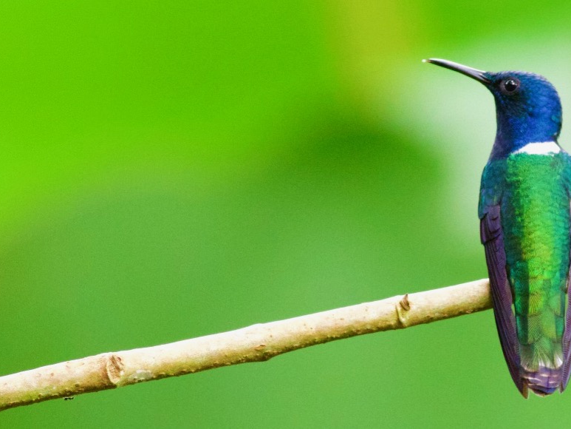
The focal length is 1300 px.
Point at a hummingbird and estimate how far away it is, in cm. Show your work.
Position in the image: (531, 228)
Edges: (516, 73), (546, 393)
Size in the image = √((546 − 516)² + (393 − 73)²) = 321 px
Real size ≈ 9.5 cm
Depth = focal length × real size ÷ size in the image = 1300 × 9.5 ÷ 321 = 38.5 cm
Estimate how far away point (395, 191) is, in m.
0.485
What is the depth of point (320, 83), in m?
0.450
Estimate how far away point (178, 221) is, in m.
0.468
